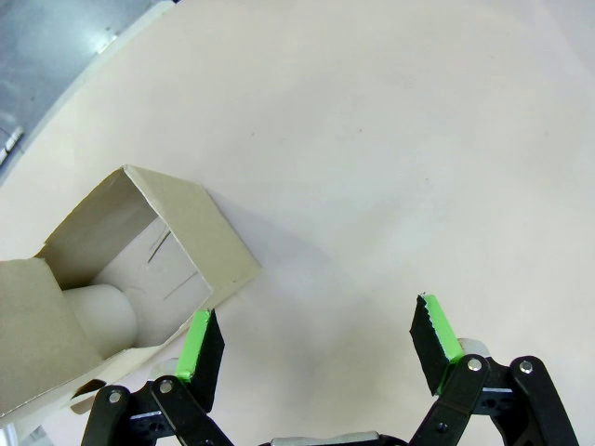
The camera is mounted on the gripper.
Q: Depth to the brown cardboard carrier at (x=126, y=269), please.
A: About 25.8 cm
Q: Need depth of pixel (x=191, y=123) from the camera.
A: About 25.6 cm
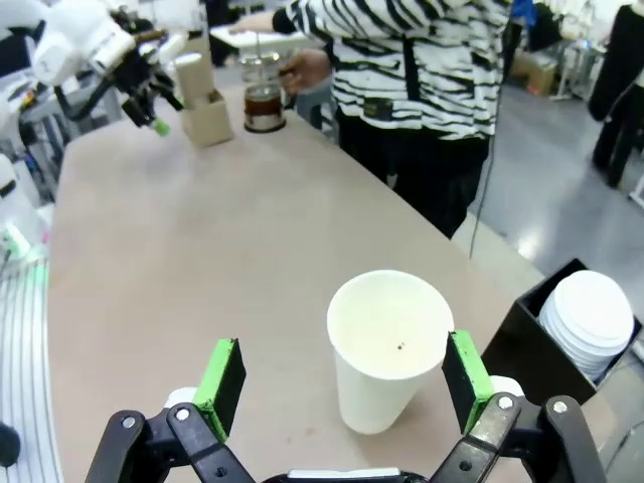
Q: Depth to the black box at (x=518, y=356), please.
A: About 28.9 cm
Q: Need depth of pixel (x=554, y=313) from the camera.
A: About 27.1 cm
